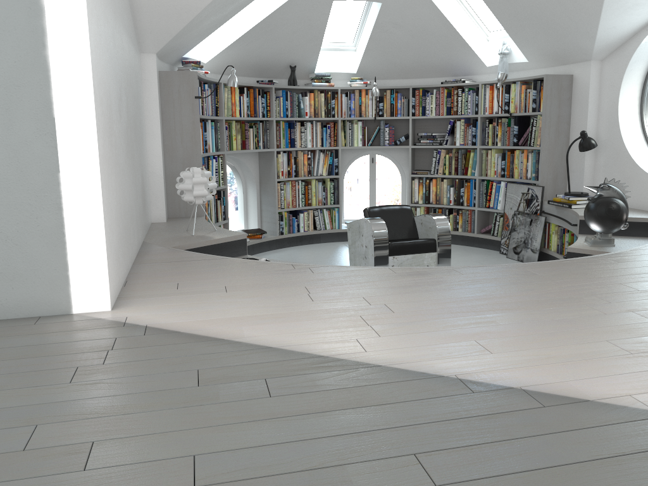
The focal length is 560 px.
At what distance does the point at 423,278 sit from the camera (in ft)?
9.97

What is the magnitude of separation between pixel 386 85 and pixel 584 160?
2.82m

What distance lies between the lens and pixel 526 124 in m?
6.58

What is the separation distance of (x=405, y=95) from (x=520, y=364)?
6135 mm

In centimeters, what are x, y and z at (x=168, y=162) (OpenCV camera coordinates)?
(-146, -60, 528)

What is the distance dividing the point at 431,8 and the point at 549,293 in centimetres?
457

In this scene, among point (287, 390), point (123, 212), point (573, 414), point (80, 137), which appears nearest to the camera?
point (573, 414)

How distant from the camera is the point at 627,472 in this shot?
4.27 feet

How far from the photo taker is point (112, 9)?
3173 millimetres

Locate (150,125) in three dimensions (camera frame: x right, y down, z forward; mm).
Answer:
(-1522, -884, 4933)

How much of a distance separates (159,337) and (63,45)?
1.28 meters

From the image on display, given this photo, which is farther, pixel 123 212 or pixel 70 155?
pixel 123 212

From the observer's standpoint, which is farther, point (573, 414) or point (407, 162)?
point (407, 162)

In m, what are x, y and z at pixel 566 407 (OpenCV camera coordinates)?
(0.70, 0.52, 1.61)

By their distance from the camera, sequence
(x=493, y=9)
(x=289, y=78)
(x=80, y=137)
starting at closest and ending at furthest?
(x=80, y=137)
(x=493, y=9)
(x=289, y=78)

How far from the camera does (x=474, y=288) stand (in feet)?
9.29

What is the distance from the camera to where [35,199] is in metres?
2.41

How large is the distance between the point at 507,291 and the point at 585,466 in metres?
1.49

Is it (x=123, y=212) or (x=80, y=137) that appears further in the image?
(x=123, y=212)

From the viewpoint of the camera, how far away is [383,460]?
4.48 feet

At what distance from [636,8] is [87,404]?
535 cm

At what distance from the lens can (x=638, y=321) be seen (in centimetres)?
231

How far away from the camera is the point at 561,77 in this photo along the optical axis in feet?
19.9
